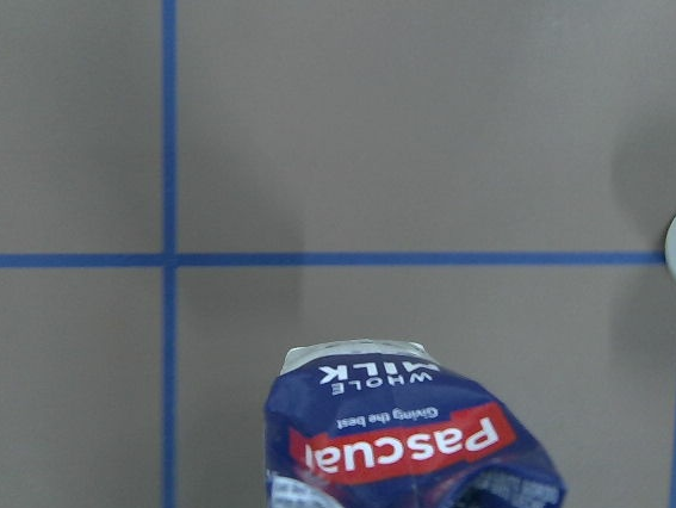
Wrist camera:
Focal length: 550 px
**Question:** distance from camera to the point at (11, 202)? Tell me briefly.
**Answer:** About 419 millimeters.

**Question:** Give the 3D distance separating the point at (11, 202) and the point at (134, 419). Tell me briefly.
**Answer:** Straight line: 188 millimeters.

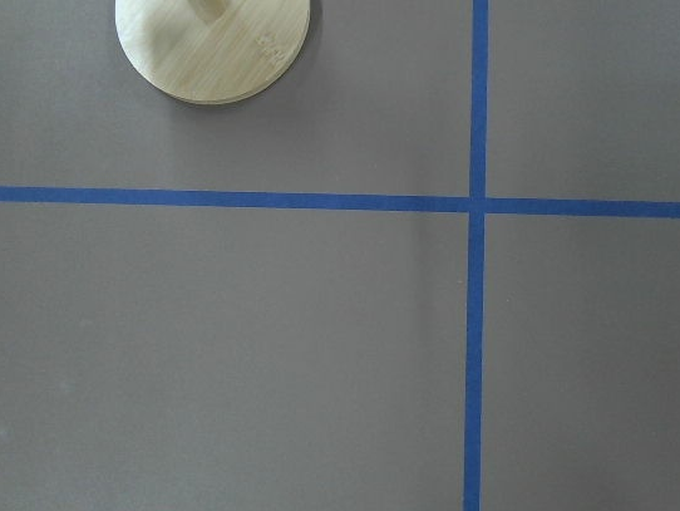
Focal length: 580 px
**Question:** distance from camera to the point at (646, 99)? Tell me briefly.
**Answer:** About 363 millimeters.

**Question:** Give the 3D distance separating the point at (148, 117) and the point at (646, 99). Tell me briefly.
**Answer:** Straight line: 322 millimeters.

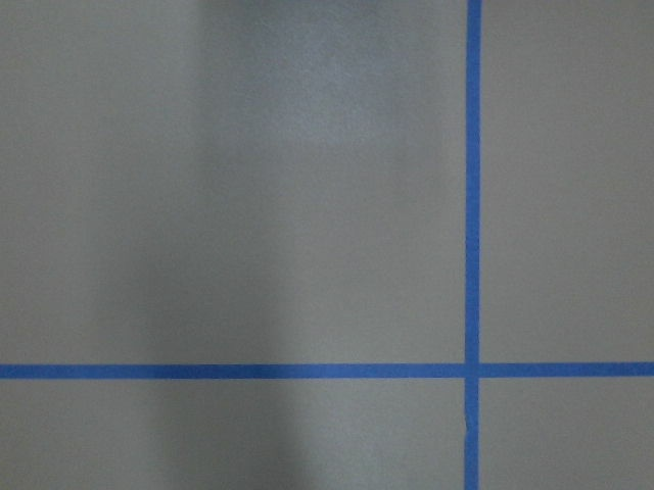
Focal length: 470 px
**Question:** distance from camera to the point at (166, 427)? Tell me briefly.
**Answer:** About 324 millimeters.

**Question:** Give the 3D distance separating the point at (437, 320) and the point at (371, 439). Tell me briefly.
**Answer:** Straight line: 94 millimeters.

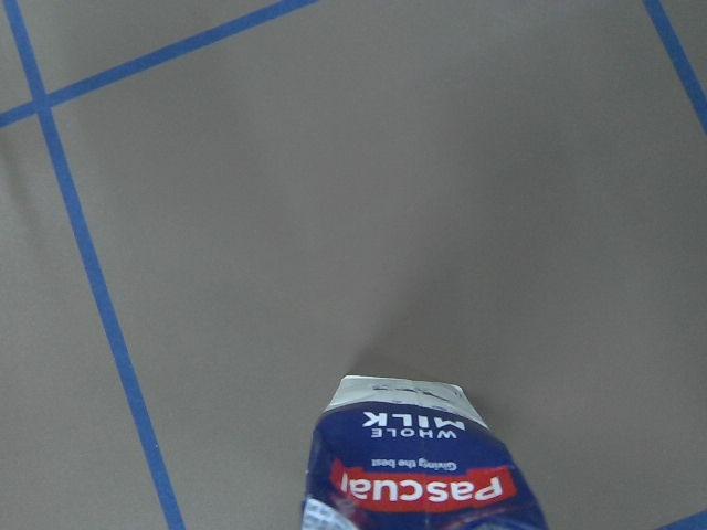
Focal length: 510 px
**Question:** distance from camera to the point at (280, 364)? Tell me briefly.
**Answer:** About 326 millimeters.

**Question:** Give the 3D distance separating the point at (494, 157) and the point at (367, 352). Tell me briefly.
**Answer:** Straight line: 149 millimeters.

